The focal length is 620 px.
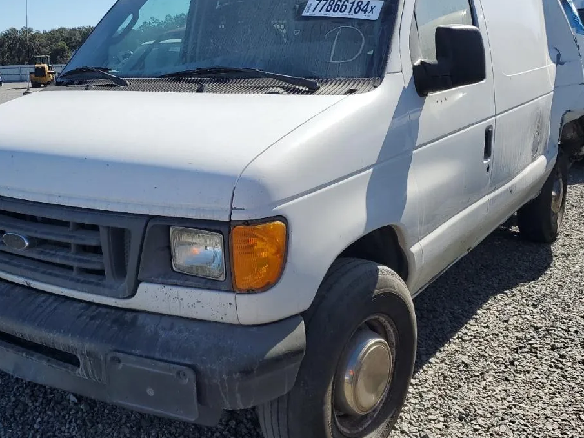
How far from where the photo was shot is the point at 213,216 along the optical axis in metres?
1.92

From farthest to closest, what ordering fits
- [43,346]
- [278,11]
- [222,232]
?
[278,11], [43,346], [222,232]

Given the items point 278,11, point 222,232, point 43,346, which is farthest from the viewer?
point 278,11

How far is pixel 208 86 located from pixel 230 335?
124 cm

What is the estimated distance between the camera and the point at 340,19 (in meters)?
2.76

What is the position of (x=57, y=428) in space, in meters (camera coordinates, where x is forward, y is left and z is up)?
(2.89, 1.11, -0.99)

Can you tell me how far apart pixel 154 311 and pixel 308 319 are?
0.54m

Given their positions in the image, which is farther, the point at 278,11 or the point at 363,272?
the point at 278,11

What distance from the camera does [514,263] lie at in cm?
505

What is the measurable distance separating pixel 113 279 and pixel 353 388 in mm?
1020

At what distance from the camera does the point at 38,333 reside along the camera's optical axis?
218 centimetres

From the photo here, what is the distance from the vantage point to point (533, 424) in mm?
2939

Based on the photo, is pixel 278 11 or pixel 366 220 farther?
pixel 278 11

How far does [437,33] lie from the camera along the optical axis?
2627 mm

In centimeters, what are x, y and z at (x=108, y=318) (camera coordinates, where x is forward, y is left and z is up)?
(212, 64, -34)

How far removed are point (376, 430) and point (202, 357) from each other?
42.4 inches

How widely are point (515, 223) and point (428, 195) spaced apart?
11.5ft

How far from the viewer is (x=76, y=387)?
2214 mm

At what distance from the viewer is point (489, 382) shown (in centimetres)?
328

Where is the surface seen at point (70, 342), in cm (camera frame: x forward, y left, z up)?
(210, 76, -43)

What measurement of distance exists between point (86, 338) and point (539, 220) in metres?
4.20

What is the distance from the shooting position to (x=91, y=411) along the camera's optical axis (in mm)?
3012
